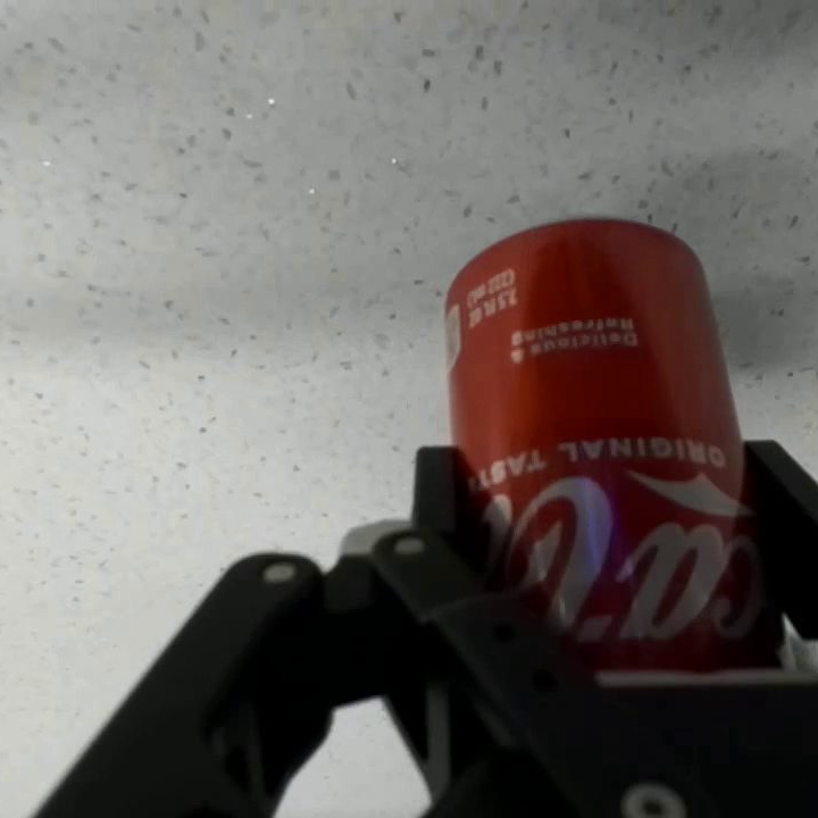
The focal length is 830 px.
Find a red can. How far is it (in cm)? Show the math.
Pixel: (581, 385)
Edge pixels: (469, 476), (739, 429)
Size in the image = √((739 − 469)² + (476 − 429)²) = 274 px
True size ≈ 5.0 cm
Depth = focal length × true size / size in the image = 830 × 5.0 / 274 = 15.1 cm
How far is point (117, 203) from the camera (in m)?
0.215
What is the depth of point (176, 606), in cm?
34.0
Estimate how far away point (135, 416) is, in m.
0.267
